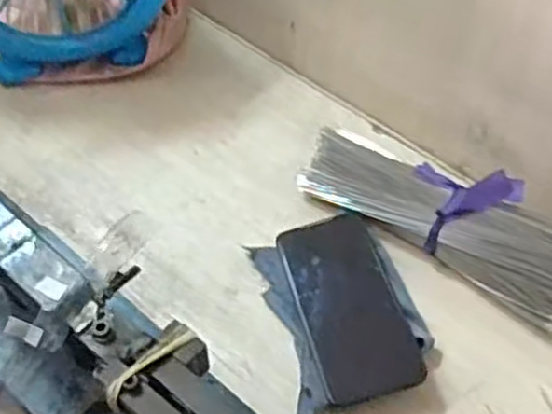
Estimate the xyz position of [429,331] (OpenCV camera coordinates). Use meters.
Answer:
(0.124, 0.101, 0.557)

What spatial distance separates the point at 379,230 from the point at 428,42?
0.548 ft

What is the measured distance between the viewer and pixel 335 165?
0.619 m

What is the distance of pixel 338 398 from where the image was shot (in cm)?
51.2

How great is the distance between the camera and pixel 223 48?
76.2cm

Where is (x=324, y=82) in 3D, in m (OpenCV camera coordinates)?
(0.049, -0.128, 0.718)

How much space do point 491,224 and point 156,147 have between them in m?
0.321

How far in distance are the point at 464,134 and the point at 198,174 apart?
249mm

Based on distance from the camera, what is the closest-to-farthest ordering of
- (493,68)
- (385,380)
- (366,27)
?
(385,380)
(493,68)
(366,27)

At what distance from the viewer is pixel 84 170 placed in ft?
2.166

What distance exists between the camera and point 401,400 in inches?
20.55

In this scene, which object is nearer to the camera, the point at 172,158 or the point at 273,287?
the point at 273,287

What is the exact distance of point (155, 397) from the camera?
1.170 feet

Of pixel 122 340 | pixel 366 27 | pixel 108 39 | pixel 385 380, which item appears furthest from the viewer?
pixel 108 39

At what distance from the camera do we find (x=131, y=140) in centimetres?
68.3

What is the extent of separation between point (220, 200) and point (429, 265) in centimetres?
19.6

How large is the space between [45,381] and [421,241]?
1.042 feet

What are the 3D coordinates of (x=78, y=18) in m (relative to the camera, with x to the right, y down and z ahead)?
(-0.216, -0.207, 0.778)

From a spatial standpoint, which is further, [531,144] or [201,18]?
[201,18]

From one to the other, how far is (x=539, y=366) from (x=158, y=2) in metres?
0.494

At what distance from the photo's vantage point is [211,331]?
1.838 ft

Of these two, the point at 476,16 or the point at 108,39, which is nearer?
the point at 476,16

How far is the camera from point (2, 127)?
0.696m
